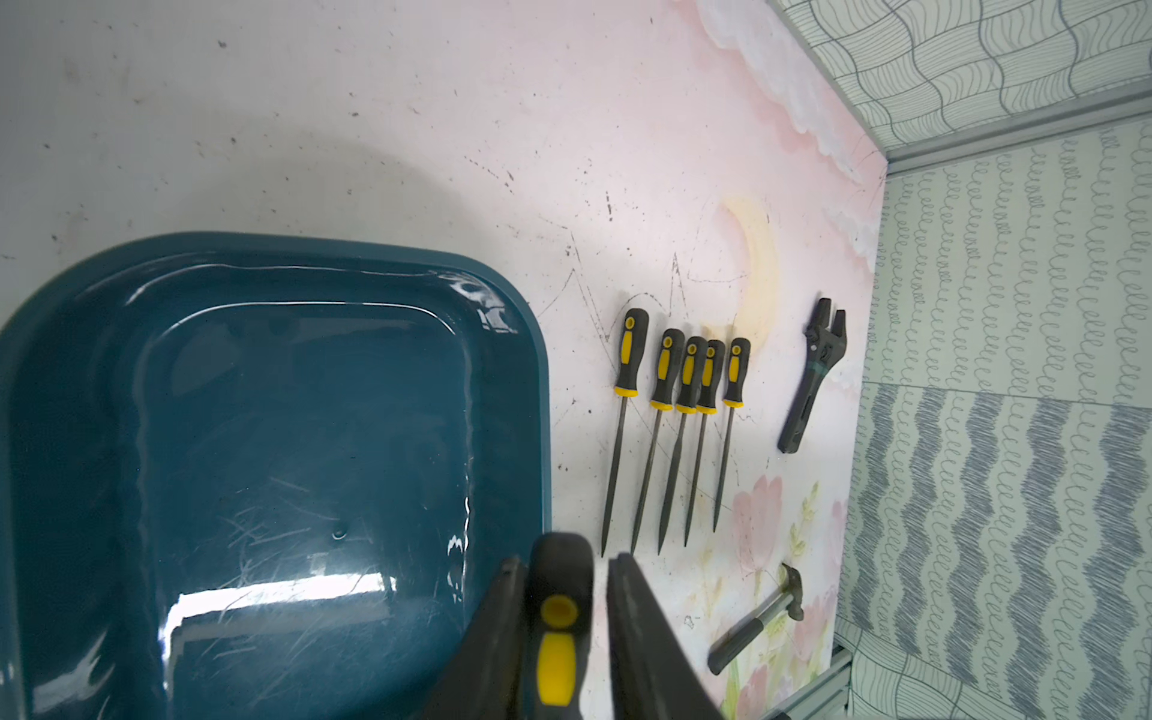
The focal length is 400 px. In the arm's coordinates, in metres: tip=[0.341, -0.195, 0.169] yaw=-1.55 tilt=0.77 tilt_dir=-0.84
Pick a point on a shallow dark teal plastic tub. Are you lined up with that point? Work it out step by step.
Shallow dark teal plastic tub: at (273, 418)
Going straight down, the gripper lands at: (568, 579)
Gap right in the picture ≈ -0.055 m
Gap up in the picture ≈ 0.024 m
Picture right, in the arm's axes = (cos(yaw), sin(yaw)) = (cos(-1.55), sin(-1.55)) = (0.021, -1.000)
Picture up, in the arm's axes = (-sin(yaw), cos(yaw)) = (1.000, 0.021)
Move = gap right × picture right + gap up × picture up = -0.055 × (0.021, -1.000) + 0.024 × (1.000, 0.021) = (0.023, 0.056) m
Goal = tip + move = (0.341, -0.195) + (0.023, 0.056) = (0.364, -0.139) m
Length of the move = √(0.023² + 0.056²) = 0.061 m
Lined up (within 0.02 m)? 0.061 ≥ 0.02, so no
